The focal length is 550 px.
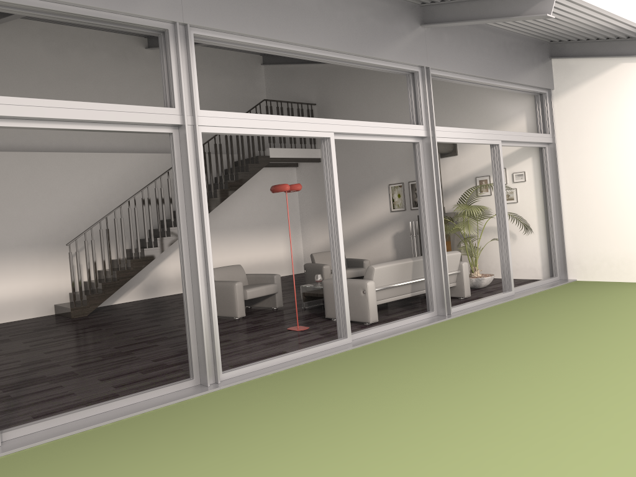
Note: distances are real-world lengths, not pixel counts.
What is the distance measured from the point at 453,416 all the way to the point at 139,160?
30.7 ft

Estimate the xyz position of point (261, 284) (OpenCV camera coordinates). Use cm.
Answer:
(-86, 102, 839)

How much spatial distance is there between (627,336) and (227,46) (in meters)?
4.59

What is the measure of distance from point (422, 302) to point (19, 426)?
5.45 meters

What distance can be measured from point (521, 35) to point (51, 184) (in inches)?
335

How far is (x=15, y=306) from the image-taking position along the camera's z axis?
9729 mm

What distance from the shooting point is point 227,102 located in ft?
45.8

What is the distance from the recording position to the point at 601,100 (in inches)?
326

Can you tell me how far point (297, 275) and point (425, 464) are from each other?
10.6 meters

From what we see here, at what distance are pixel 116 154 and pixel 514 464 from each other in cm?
998

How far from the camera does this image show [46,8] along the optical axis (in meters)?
3.97

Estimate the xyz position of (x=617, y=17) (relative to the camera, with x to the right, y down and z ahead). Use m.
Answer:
(3.59, -2.40, 6.61)

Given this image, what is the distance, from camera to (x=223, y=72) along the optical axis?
14.0 meters

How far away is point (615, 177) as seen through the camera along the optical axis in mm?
8213

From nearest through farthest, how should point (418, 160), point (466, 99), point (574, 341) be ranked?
1. point (574, 341)
2. point (418, 160)
3. point (466, 99)

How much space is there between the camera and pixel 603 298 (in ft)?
23.2

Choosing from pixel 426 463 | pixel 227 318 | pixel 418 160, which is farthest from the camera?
pixel 227 318

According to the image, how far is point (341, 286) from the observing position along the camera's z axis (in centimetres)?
572

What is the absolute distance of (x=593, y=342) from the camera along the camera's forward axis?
16.4ft

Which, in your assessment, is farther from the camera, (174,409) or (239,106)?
(239,106)

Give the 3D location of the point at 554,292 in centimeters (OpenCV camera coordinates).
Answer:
(335, 107, 780)
